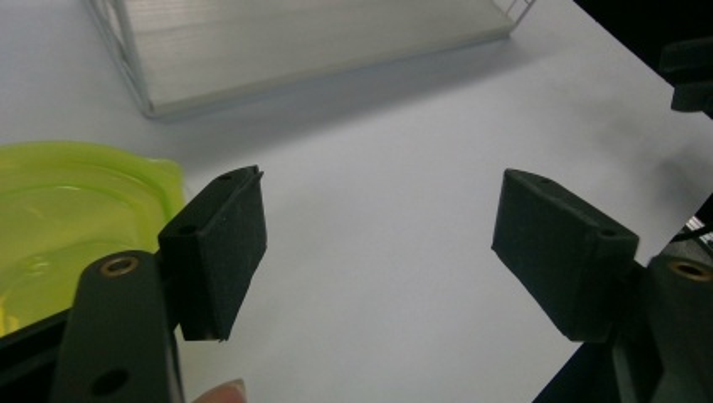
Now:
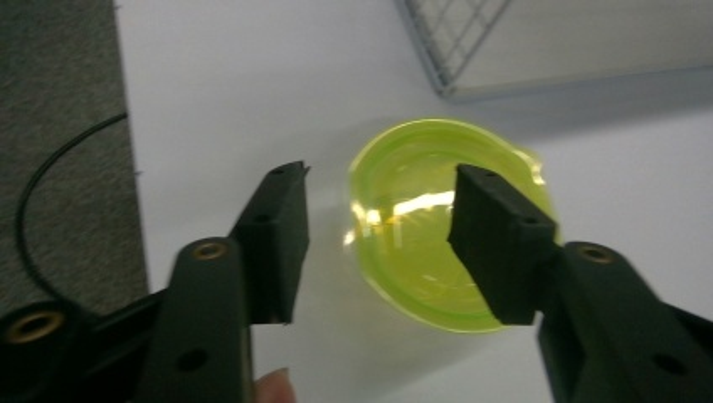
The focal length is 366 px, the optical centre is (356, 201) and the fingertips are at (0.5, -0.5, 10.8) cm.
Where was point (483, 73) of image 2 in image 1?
[185, 84]
